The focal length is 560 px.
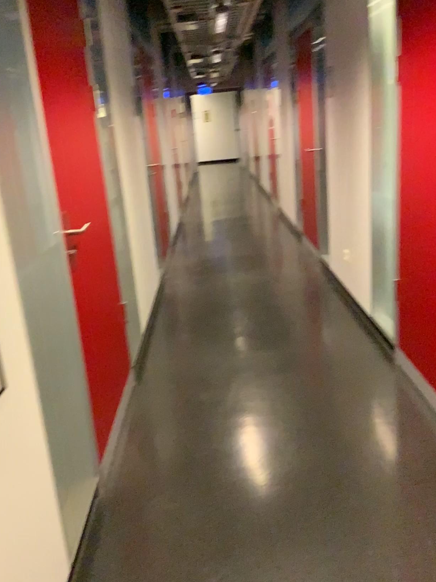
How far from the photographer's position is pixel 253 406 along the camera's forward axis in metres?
2.86

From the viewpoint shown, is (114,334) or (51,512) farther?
(114,334)

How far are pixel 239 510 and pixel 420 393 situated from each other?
3.89 feet

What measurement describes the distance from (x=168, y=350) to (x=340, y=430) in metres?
1.39

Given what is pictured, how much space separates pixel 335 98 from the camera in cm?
424

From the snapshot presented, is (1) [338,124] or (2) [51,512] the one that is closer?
(2) [51,512]

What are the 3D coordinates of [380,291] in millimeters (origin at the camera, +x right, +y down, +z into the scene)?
(1014, 6, 3537)

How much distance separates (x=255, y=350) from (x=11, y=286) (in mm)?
2291

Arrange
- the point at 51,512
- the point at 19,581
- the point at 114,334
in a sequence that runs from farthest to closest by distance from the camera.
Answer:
the point at 114,334
the point at 51,512
the point at 19,581

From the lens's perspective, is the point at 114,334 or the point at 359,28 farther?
the point at 359,28

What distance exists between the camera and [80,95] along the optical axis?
2.33 m

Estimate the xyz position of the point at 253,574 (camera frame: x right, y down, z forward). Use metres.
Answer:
(0.11, 0.90, 1.82)

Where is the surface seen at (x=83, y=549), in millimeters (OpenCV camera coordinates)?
(-447, 856, 1882)

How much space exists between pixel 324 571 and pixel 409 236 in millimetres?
1720

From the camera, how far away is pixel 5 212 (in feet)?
4.66

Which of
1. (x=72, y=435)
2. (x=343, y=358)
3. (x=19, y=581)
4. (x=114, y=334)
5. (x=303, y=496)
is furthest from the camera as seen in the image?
(x=343, y=358)

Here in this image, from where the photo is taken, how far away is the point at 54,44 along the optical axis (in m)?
1.97

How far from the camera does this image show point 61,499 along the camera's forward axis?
1.86 m

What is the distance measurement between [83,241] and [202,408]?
1.14 m

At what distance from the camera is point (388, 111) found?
3087mm

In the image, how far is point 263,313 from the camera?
413cm

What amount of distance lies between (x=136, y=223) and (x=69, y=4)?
1.79 metres

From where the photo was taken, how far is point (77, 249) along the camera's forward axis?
84.0 inches
